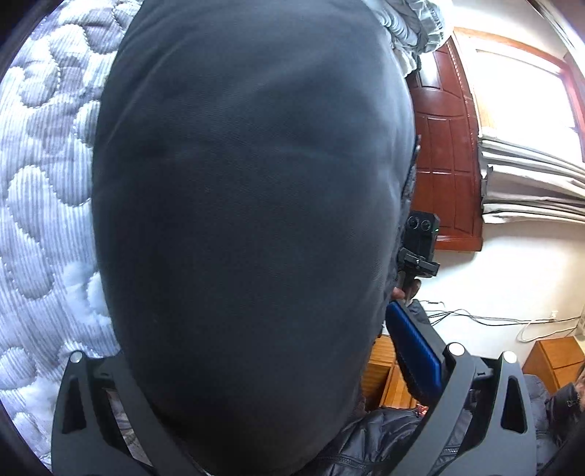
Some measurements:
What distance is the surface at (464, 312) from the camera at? 100.9 centimetres
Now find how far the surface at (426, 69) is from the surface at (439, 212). 96.4 centimetres
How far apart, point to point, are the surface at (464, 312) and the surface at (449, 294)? 16.5 centimetres
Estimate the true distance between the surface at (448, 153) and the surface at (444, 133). 13.5 centimetres
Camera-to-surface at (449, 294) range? 106.6 centimetres
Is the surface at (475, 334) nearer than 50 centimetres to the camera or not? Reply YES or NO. NO
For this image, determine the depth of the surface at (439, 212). 113.5 centimetres
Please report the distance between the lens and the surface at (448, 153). 104.9 centimetres
